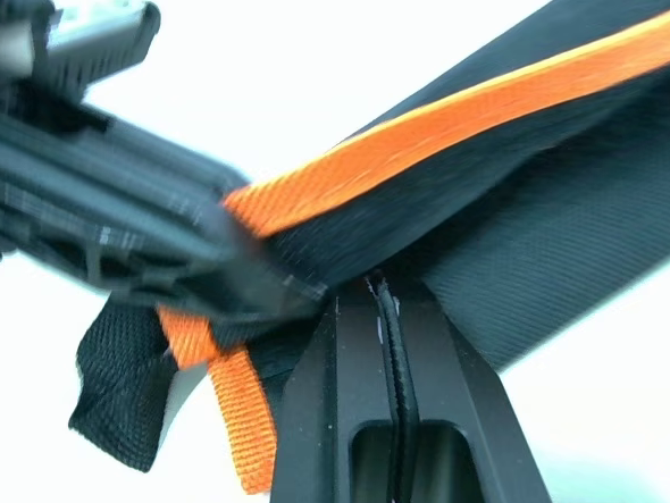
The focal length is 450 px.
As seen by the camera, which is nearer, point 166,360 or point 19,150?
point 19,150

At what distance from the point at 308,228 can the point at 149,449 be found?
0.062m

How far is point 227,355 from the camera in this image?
0.095 metres

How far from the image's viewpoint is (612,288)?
0.289 feet

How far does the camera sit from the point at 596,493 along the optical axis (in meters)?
0.074

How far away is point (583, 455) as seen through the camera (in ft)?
0.252

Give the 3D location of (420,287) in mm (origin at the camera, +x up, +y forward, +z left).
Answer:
(-7, 84, -16)

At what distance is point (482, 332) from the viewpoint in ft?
0.288

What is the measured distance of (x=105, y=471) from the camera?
3.77 inches

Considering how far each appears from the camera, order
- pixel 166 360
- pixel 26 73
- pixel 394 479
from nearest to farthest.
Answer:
pixel 394 479
pixel 26 73
pixel 166 360

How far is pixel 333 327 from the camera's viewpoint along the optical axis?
73 millimetres

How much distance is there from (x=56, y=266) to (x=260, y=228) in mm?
36

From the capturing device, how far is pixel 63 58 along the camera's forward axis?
0.288 feet

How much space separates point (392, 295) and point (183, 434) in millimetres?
58

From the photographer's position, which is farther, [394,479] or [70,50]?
[70,50]

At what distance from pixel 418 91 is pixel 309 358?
59 mm

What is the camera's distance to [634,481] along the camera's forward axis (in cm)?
7.4

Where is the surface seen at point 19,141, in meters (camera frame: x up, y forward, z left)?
(0.019, 0.074, 0.053)

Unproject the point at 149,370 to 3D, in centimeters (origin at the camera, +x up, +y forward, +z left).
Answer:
(-2.8, 10.2, 4.3)

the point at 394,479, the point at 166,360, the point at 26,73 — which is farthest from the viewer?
the point at 166,360

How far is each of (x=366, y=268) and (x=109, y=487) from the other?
0.073 meters

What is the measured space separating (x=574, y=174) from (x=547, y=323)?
0.109ft

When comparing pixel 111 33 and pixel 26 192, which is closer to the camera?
pixel 26 192
